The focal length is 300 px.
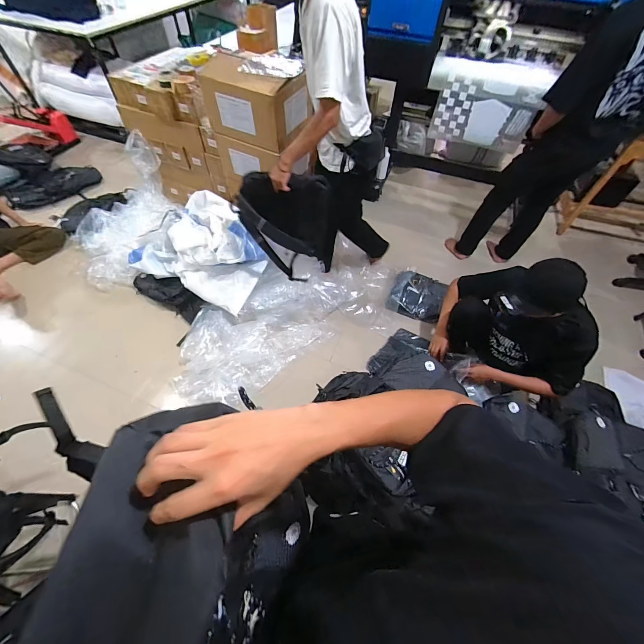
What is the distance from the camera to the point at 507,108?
5.498 ft

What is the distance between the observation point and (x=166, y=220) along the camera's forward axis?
1.854m

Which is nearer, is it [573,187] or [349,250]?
[349,250]

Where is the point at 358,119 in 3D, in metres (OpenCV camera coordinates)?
(0.141, -0.780, 1.155)

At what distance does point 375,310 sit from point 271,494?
1.587 m

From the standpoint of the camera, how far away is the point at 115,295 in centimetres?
182.8

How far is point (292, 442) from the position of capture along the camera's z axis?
0.285 m

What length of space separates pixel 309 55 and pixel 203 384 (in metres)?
1.410

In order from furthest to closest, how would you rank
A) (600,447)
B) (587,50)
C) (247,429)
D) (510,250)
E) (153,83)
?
1. (510,250)
2. (153,83)
3. (587,50)
4. (600,447)
5. (247,429)

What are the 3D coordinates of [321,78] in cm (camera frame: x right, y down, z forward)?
(-0.1, -81.0, 100.0)

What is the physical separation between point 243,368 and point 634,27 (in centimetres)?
206.7

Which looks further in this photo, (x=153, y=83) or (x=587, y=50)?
(x=153, y=83)

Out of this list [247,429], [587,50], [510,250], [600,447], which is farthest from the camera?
[510,250]

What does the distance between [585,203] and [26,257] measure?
3626mm

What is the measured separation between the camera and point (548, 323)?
1183 millimetres

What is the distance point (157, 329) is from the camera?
5.592 feet

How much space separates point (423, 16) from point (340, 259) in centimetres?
149.5

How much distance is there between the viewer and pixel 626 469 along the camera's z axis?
39.48 inches

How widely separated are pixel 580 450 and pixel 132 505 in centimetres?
131.4

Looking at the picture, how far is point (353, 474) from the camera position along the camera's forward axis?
0.862 m

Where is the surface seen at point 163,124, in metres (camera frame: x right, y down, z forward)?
(-0.913, -1.143, 1.737)

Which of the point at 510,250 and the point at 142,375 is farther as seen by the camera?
the point at 510,250

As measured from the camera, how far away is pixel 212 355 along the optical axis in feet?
5.139
